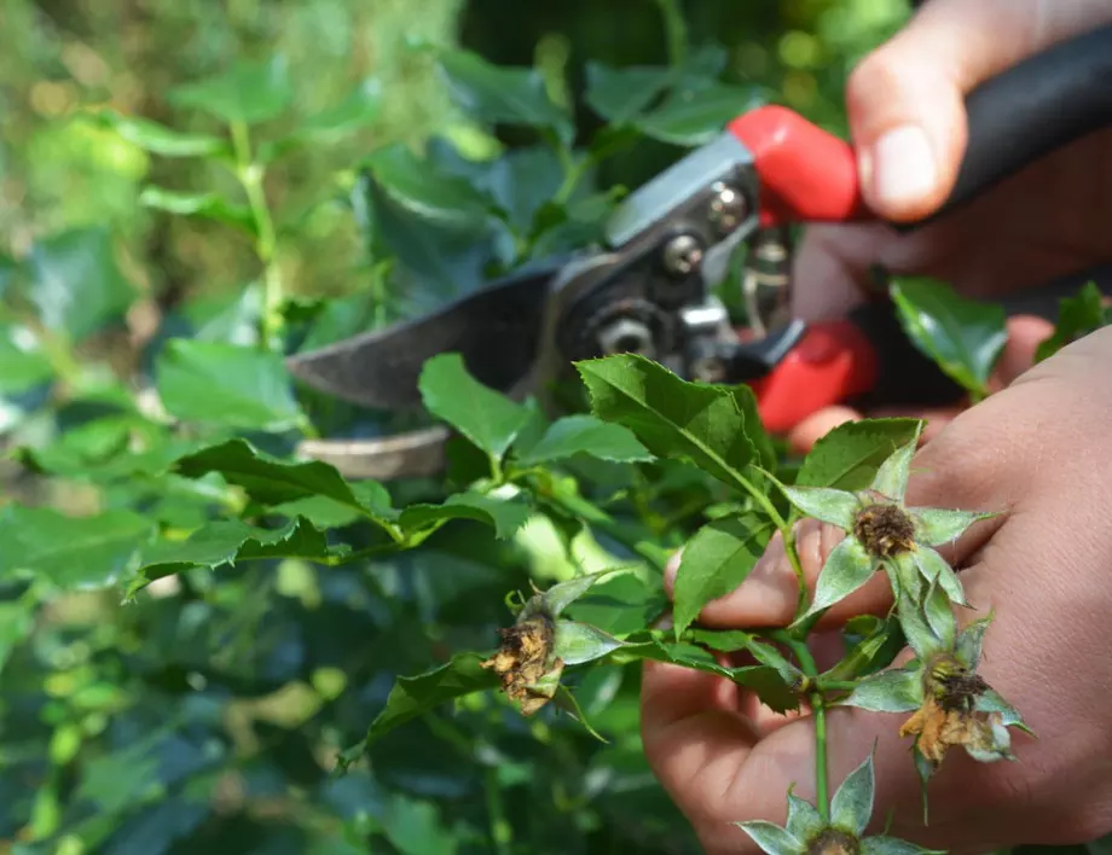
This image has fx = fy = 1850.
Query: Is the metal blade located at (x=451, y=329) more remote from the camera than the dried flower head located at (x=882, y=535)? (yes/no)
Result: Yes
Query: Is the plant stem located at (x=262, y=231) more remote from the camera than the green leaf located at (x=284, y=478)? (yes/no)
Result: Yes
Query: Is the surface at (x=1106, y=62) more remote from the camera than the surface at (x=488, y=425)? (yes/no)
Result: Yes
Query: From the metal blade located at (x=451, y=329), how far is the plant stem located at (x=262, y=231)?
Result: About 5.6 cm
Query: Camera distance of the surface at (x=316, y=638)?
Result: About 45.0 cm
